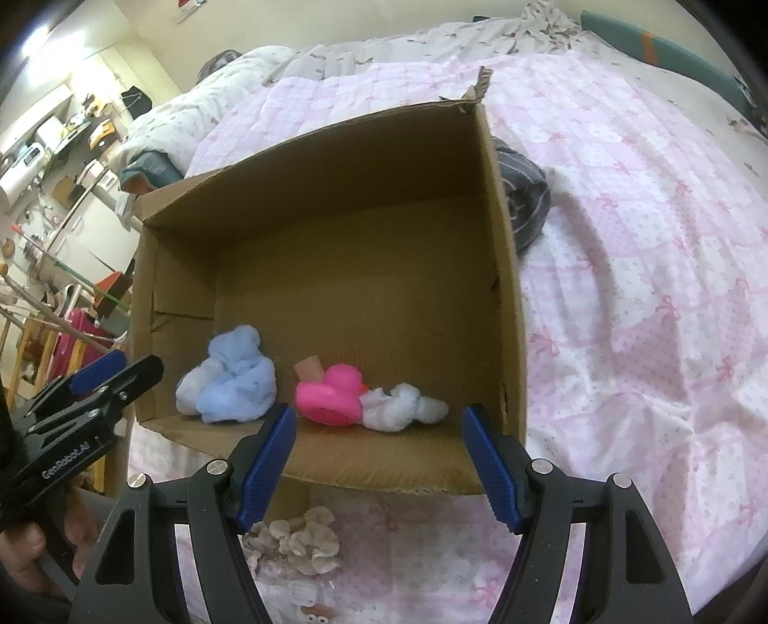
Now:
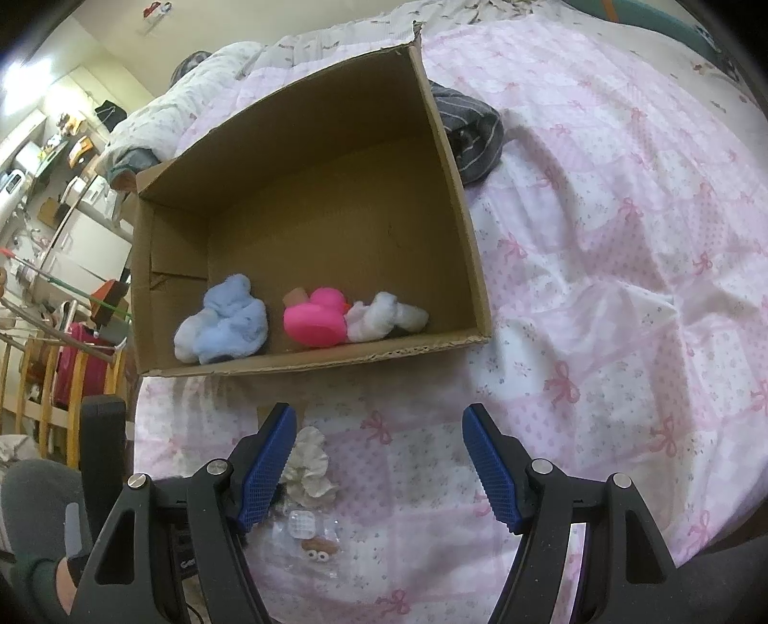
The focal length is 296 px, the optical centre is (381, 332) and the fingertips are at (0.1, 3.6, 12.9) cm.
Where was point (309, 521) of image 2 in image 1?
[310, 592]
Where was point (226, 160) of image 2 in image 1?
[245, 198]
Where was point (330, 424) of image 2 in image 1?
[336, 503]
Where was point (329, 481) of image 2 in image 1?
[334, 560]
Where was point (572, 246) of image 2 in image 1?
[605, 344]
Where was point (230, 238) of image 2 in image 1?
[242, 279]
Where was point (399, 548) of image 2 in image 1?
[394, 622]
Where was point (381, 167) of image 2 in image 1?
[418, 230]
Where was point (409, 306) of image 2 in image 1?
[431, 399]
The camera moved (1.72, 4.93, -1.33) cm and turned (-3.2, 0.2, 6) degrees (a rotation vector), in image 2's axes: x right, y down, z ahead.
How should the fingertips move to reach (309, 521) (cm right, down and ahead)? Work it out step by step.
Same point in image 1: (310, 592)
Lens distortion: too large to triangulate
Estimated depth ≈ 17.0 cm
Right of the camera ≈ -5.0 cm
Down from the camera ≈ 13.0 cm
Offset = (right, down, depth) - fingertips = (-5.0, 13.0, 17.0) - (0.1, 3.6, 12.9) = (-5.1, 9.4, 4.1) cm
Between the fingers? no
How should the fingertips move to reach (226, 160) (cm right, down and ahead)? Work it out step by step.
Same point in image 1: (245, 198)
Lens distortion: too large to triangulate
Estimated depth ≈ 19.8 cm
Right of the camera ≈ -13.4 cm
Down from the camera ≈ -15.0 cm
Offset = (right, down, depth) - fingertips = (-13.4, -15.0, 19.8) - (0.1, 3.6, 12.9) = (-13.5, -18.6, 6.9) cm
Between the fingers? no
